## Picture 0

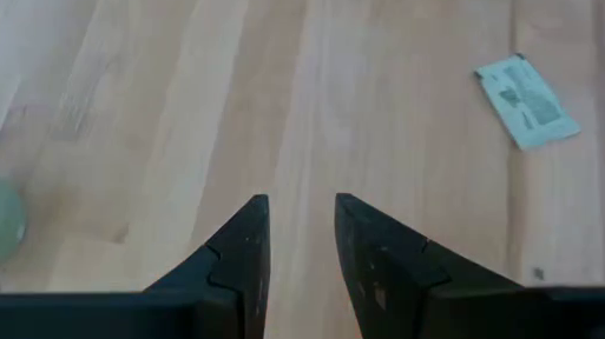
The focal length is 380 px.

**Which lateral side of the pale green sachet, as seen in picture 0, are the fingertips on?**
Left

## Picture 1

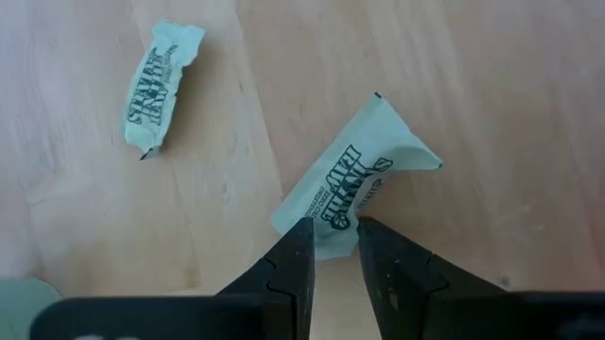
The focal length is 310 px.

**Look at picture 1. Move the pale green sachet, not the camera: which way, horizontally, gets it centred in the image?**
Right

